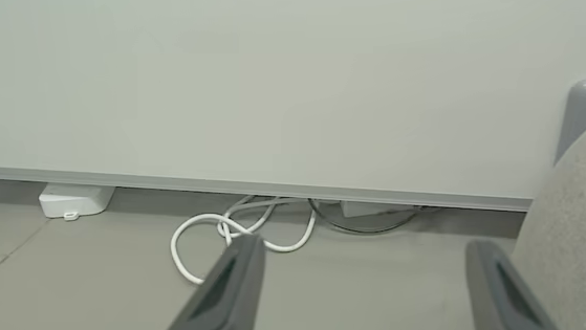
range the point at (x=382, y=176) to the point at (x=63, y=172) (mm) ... 469
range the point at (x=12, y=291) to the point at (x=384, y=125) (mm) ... 526
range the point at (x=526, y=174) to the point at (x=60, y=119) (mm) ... 625
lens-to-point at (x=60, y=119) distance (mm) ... 757
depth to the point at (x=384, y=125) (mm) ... 631
